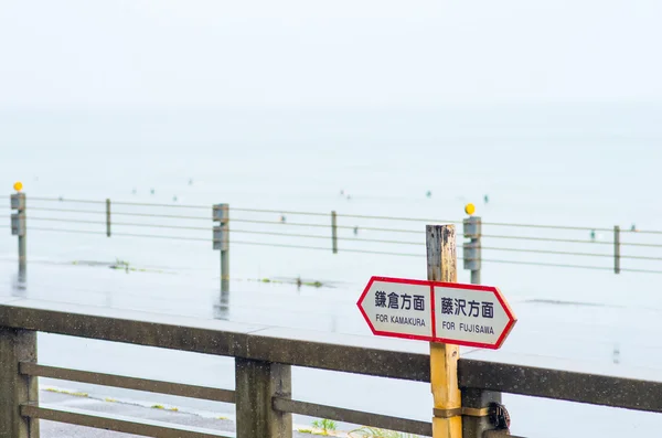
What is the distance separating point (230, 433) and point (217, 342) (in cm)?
504

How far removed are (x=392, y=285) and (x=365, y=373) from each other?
0.65 m

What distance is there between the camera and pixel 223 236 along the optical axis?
3672cm

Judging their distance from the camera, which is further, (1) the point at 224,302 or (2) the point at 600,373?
(1) the point at 224,302

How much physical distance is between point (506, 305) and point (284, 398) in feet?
6.65

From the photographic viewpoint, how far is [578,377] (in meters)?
8.00

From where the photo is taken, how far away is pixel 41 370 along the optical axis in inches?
442

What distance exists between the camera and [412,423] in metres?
8.99

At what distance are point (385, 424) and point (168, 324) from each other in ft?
5.42

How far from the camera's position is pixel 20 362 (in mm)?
11359

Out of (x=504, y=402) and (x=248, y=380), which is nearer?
(x=248, y=380)

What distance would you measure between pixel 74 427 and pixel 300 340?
5.20 meters

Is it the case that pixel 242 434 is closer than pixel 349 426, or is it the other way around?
pixel 242 434

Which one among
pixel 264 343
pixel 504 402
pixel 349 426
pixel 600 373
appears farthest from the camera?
pixel 504 402

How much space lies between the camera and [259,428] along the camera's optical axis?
9961 millimetres

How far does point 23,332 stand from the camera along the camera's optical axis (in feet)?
37.3

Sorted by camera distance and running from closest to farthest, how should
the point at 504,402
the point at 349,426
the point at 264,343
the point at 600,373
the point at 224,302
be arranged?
1. the point at 600,373
2. the point at 264,343
3. the point at 349,426
4. the point at 504,402
5. the point at 224,302

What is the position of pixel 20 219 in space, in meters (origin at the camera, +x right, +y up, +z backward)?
(-5.42, 0.00, -40.16)

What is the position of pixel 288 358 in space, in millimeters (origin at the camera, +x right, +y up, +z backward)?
(-177, -580, -9594)

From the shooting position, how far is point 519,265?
75.4m

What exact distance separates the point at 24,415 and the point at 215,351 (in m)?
1.81

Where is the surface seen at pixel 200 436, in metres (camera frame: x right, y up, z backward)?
(-0.59, -0.98, -10.41)

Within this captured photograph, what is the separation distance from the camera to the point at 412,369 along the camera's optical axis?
29.3ft
